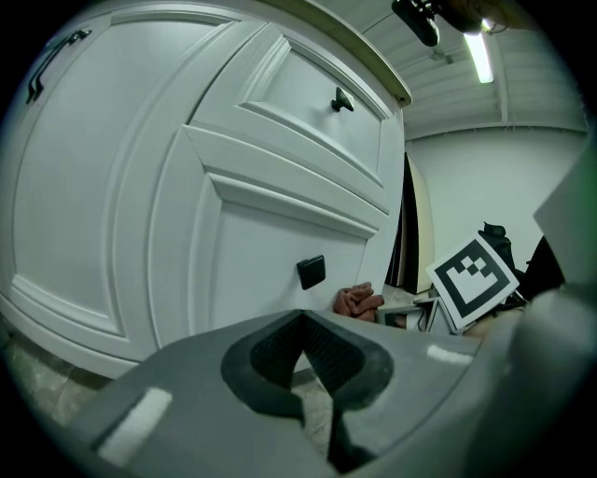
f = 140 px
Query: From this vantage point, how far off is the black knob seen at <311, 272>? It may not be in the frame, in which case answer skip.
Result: 13.2 centimeters.
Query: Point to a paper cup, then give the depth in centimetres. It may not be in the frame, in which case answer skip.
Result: skip
